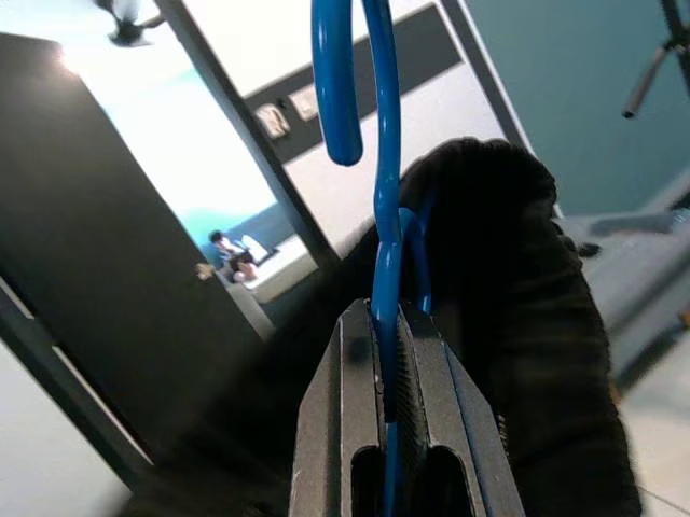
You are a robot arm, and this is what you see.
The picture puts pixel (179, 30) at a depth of 1060 millimetres.
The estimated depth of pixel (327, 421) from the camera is 70 millimetres.
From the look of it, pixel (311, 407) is 73 millimetres from the camera.
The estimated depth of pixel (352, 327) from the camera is 88 millimetres.
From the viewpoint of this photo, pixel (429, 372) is 78 millimetres away.
